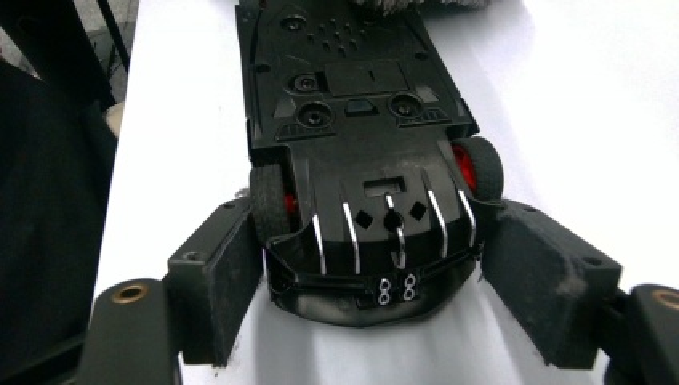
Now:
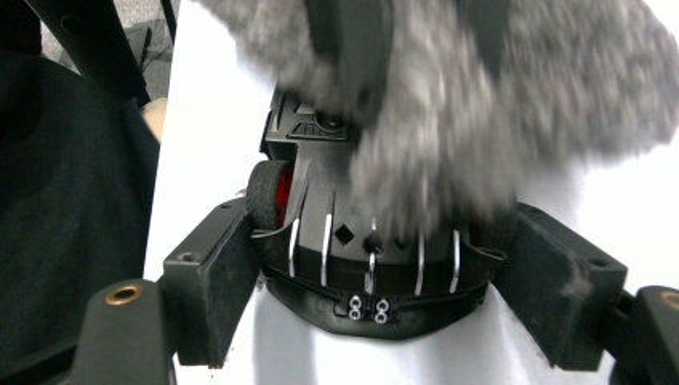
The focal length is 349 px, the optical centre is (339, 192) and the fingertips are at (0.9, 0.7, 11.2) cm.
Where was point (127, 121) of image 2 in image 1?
[88, 124]
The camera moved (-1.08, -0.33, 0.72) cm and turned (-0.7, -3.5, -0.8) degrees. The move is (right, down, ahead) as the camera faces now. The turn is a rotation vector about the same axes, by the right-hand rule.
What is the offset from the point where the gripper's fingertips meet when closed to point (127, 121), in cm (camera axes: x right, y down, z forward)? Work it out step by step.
Same point in image 1: (88, 124)
Lens distortion: small
Corrected for the turn = (88, 124) rotated by (0.7, 3.5, 0.8) degrees = (119, 119)
Disparity in x = 119 - 127 = -8 px, too small to triangulate
Depth ≈ 26.6 cm
Right of the camera ≈ -16.3 cm
Down from the camera ≈ -5.5 cm
Offset = (right, down, depth) - fingertips = (-16.3, -5.5, 26.6) - (0.9, 0.7, 11.2) = (-17.2, -6.2, 15.4) cm
Would the fingertips close on that exact spot? no
